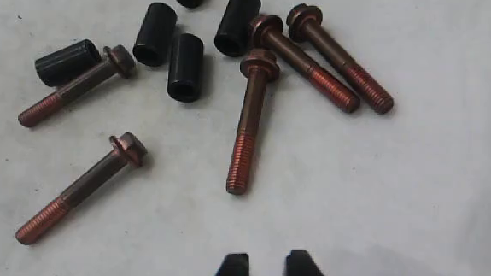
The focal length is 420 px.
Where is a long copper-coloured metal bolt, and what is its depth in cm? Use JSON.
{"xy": [129, 151], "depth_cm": 19.4}
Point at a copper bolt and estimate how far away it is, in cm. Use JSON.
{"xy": [260, 68], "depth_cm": 20.4}
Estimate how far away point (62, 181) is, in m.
0.214
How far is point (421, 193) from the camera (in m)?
0.165
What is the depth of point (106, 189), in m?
0.204
